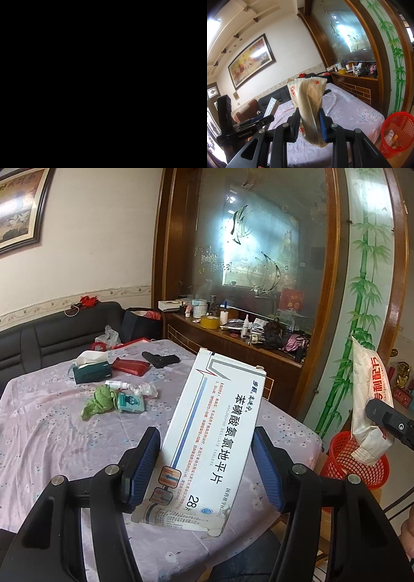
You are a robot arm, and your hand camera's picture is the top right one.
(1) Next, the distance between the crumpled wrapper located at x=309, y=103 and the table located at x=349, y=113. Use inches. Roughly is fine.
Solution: That's roughly 16 in.
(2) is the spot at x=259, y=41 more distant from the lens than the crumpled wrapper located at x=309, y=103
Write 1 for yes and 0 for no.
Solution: 1
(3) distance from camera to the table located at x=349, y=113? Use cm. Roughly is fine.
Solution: 42 cm.
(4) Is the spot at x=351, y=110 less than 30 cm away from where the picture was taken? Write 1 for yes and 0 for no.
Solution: 0
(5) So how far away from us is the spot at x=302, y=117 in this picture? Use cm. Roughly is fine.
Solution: It's 11 cm away.
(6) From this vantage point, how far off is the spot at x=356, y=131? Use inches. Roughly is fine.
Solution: Approximately 3 in.
